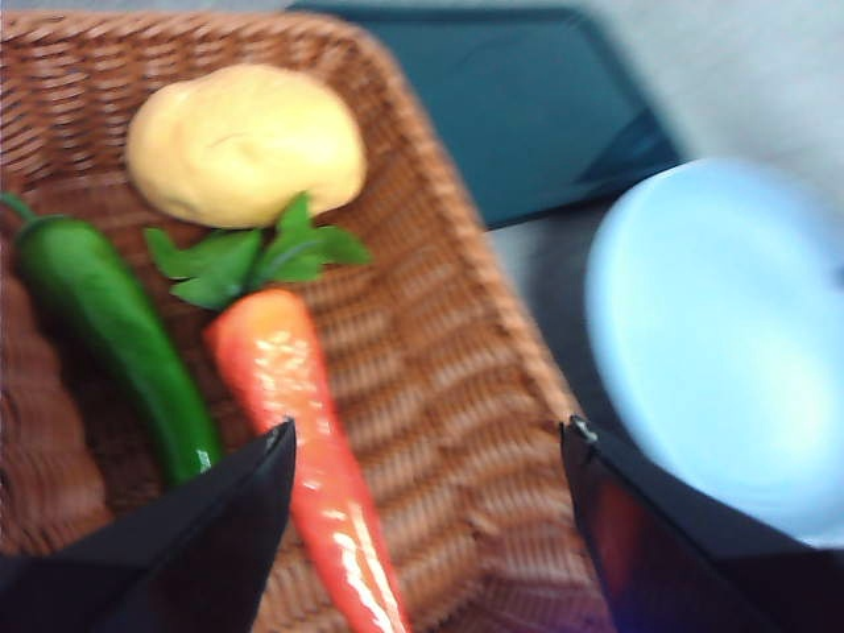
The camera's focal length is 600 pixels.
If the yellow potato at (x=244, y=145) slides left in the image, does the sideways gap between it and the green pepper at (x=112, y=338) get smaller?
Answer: yes
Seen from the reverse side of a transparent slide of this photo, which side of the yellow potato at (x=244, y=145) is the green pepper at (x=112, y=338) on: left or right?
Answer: right
